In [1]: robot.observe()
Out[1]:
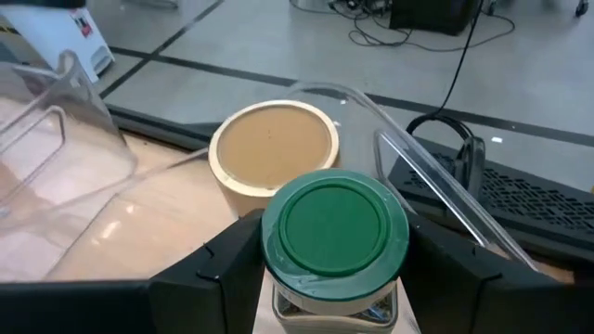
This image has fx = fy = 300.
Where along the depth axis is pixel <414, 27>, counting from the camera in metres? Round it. I'd say 1.9 m.
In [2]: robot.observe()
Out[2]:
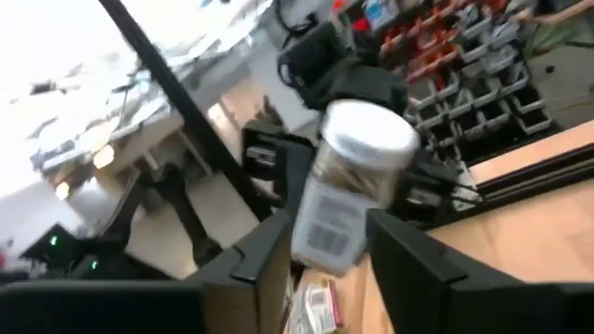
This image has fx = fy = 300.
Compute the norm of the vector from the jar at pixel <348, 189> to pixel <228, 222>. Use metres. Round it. It's about 4.2 m.
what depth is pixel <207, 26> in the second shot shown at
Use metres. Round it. Close to 4.2 m.
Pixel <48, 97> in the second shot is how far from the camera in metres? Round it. It's roughly 3.4 m from the lens.
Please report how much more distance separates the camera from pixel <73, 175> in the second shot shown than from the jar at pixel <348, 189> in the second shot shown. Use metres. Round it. by 3.7 m
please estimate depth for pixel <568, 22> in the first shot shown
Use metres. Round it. About 1.9 m.
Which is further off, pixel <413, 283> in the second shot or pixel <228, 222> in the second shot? I'd go with pixel <228, 222> in the second shot.
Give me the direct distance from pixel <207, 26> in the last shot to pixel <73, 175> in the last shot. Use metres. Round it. Just about 2.7 m.
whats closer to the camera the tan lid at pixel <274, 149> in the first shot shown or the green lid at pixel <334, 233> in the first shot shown It looks like the green lid is nearer.
